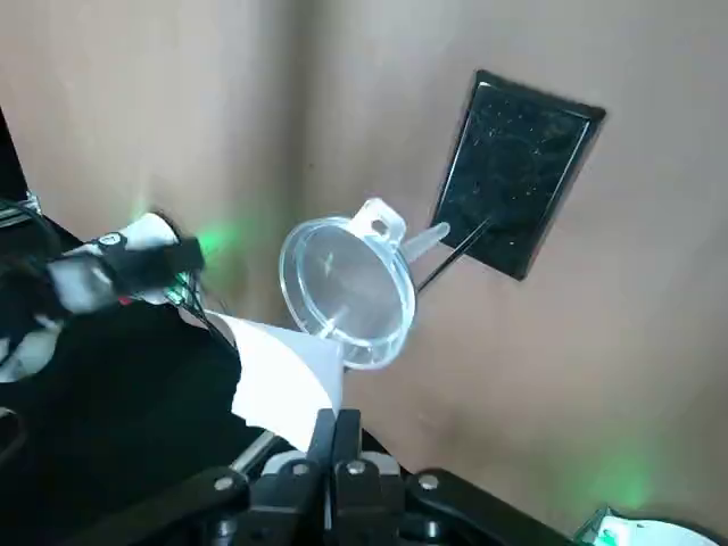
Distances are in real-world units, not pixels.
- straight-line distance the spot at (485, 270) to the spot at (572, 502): 39 centimetres
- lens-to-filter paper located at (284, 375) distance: 18 centimetres
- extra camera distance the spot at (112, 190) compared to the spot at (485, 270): 44 centimetres
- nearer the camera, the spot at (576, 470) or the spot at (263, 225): The spot at (576, 470)
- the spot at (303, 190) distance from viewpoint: 68 centimetres
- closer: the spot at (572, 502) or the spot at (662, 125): The spot at (662, 125)
